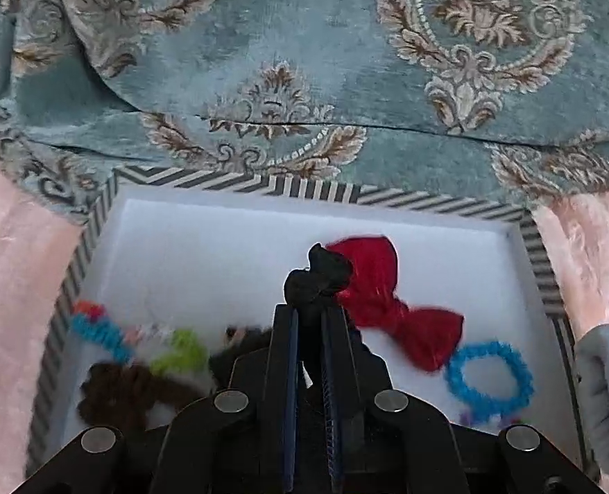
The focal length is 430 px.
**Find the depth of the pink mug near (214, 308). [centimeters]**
No pink mug in view, so I can't say.

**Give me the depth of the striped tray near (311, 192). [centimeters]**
Approximately 30.7 cm.

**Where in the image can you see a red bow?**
(395, 303)

